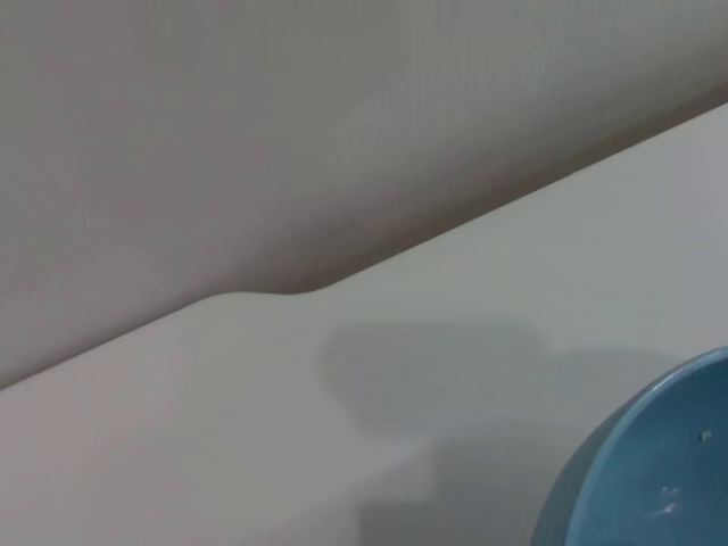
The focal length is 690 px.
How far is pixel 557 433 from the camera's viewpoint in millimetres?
306

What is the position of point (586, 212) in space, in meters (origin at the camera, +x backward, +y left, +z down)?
(-0.363, -0.120, -0.033)

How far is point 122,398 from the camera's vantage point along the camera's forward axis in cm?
34.7

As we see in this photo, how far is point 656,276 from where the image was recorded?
338 mm

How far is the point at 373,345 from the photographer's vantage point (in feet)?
1.12

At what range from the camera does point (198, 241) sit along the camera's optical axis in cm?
34.3

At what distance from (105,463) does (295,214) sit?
15.1 cm

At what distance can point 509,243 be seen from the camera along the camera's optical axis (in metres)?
0.36

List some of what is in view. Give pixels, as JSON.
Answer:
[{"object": "bowl", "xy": [654, 479]}]

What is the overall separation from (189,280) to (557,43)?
22.0 centimetres

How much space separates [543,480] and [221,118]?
0.20 metres

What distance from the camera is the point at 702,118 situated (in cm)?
38.4

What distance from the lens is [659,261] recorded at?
1.123ft

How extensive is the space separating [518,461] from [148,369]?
0.19m

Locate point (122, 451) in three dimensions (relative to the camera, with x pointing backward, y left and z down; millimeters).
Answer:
(-333, 111, 84)

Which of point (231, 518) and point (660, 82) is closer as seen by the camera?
point (231, 518)
